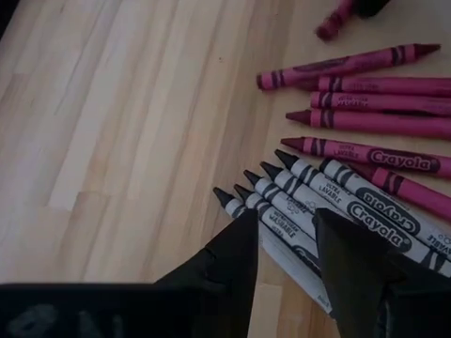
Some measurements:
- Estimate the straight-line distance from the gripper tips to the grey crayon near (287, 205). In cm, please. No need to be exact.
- About 3 cm
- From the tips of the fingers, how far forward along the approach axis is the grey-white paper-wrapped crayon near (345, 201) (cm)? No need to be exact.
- About 2 cm
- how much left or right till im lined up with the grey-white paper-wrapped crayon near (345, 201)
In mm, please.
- Right by 24 mm
